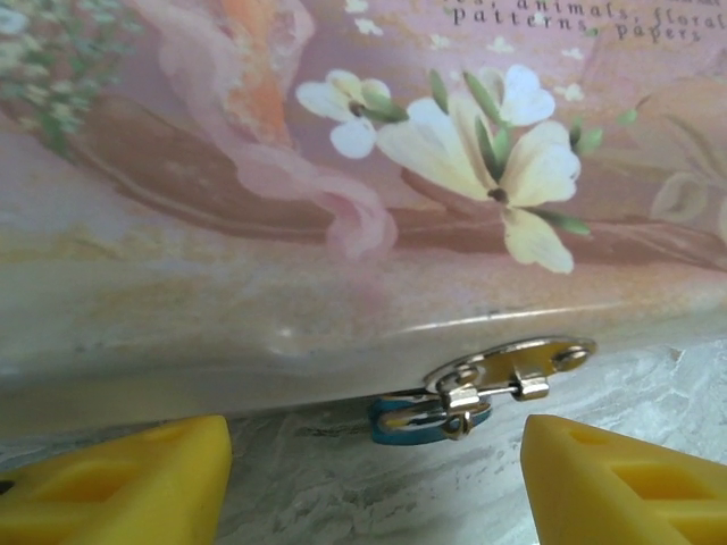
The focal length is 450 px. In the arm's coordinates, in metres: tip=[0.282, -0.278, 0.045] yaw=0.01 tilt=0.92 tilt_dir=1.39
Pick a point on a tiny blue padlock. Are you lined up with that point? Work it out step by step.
Tiny blue padlock: at (400, 421)
Spot straight below the gripper: (349, 450)
Error right in the image ≈ 0.009 m
Error up in the image ≈ 0.005 m
Image right, in the arm's axes = (cos(yaw), sin(yaw)) = (cos(0.01), sin(0.01)) = (1.000, 0.010)
Image up, in the arm's axes = (-sin(yaw), cos(yaw)) = (-0.010, 1.000)
Move = error right × image right + error up × image up = 0.009 × (1.000, 0.010) + 0.005 × (-0.010, 1.000) = (0.009, 0.005) m
New position = tip + move = (0.282, -0.278) + (0.009, 0.005) = (0.291, -0.273) m
Distance to move = √(0.009² + 0.005²) = 0.010 m
Lined up (within 0.02 m)? 0.010 < 0.02, so yes
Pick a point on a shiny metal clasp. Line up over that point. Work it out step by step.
Shiny metal clasp: at (511, 369)
Spot straight below the gripper: (349, 450)
Error right in the image ≈ 0.021 m
Error up in the image ≈ 0.011 m
Image right, in the arm's axes = (cos(yaw), sin(yaw)) = (cos(0.01), sin(0.01)) = (1.000, 0.010)
Image up, in the arm's axes = (-sin(yaw), cos(yaw)) = (-0.010, 1.000)
Move = error right × image right + error up × image up = 0.021 × (1.000, 0.010) + 0.011 × (-0.010, 1.000) = (0.021, 0.011) m
New position = tip + move = (0.282, -0.278) + (0.021, 0.011) = (0.303, -0.267) m
Distance to move = √(0.021² + 0.011²) = 0.024 m
Lined up before moving (within 0.02 m)? 0.024 ≥ 0.02, so no
